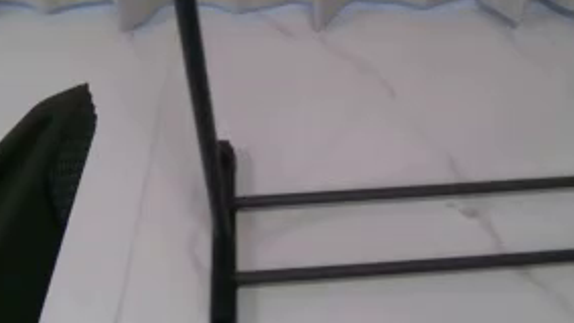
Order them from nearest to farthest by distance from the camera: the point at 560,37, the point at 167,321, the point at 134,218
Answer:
the point at 167,321 → the point at 134,218 → the point at 560,37

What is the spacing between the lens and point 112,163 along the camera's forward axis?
3.820 feet

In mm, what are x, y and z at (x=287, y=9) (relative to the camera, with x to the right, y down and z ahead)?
(1, -348, 1485)

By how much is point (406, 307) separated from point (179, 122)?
545 mm

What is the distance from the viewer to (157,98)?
50.63 inches

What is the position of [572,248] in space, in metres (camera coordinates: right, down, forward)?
(0.446, 0.135, 1.025)

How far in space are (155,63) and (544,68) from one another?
0.805 meters

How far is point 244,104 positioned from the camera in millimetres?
1269

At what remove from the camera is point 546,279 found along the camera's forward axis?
98.4cm

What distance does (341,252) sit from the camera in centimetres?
102.7

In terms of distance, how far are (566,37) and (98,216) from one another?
1038 mm

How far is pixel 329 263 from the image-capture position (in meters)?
1.018

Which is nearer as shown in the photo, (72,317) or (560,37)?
(72,317)

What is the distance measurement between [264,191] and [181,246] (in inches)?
6.70

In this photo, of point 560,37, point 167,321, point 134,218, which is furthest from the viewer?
point 560,37

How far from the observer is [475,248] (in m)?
1.029

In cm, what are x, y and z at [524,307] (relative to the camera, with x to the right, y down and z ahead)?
(34.1, 20.9, 95.2)

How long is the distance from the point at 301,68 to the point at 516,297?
2.049ft

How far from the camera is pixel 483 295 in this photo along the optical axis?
0.970 metres

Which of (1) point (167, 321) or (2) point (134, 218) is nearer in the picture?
(1) point (167, 321)

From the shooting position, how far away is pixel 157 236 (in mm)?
1054

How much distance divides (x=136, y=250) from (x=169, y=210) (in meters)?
0.090
